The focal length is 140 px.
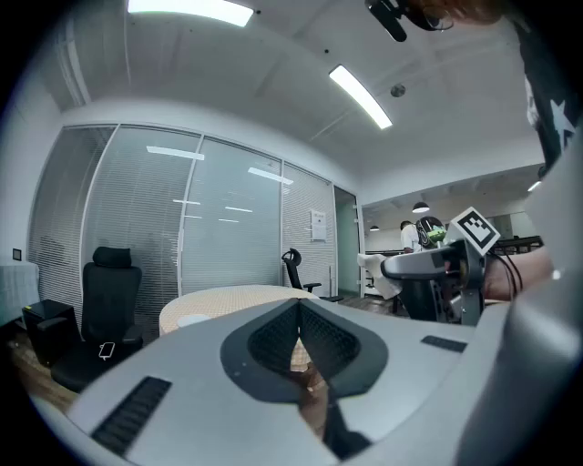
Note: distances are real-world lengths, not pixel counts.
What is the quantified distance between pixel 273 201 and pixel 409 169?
2.830 metres

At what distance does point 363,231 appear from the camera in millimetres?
2903

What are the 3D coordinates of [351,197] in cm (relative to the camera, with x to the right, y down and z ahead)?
(133.8, -80.3, 297.1)

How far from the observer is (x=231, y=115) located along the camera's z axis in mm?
1435

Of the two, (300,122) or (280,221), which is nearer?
(280,221)

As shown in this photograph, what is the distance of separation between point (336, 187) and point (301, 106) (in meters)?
1.665

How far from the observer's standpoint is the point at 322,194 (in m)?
2.279

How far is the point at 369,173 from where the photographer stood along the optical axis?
2.927 m

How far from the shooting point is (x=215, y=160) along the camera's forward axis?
4.297 ft

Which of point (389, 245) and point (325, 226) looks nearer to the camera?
point (325, 226)

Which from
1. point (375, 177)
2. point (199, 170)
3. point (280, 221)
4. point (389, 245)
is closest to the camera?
point (199, 170)

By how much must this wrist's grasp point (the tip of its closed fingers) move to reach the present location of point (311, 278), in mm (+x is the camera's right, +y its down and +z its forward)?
(264, 617, 1777)

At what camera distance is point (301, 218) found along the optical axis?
1.918 metres

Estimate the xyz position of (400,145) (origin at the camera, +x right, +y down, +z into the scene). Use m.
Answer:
(2.414, -1.955, 2.319)

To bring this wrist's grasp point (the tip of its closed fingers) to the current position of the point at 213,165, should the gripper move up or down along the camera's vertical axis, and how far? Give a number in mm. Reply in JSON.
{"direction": "up", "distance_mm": 783}

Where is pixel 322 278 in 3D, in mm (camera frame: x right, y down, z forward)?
(442, 701, 2003)

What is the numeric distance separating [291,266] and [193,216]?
3.429ft

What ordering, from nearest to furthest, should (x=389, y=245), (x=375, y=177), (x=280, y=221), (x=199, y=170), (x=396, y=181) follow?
(x=199, y=170) < (x=280, y=221) < (x=396, y=181) < (x=375, y=177) < (x=389, y=245)

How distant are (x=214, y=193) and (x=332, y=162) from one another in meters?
2.327

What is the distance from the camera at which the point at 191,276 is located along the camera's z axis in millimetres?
1076

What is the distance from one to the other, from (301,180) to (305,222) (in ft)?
2.136

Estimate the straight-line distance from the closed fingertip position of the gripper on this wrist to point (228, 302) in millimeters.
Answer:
880

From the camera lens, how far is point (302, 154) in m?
2.114

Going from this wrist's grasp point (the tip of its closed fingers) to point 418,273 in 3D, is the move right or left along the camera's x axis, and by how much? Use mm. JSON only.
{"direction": "right", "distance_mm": 133}

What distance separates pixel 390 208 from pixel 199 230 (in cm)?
511.6

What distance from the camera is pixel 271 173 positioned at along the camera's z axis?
1714mm
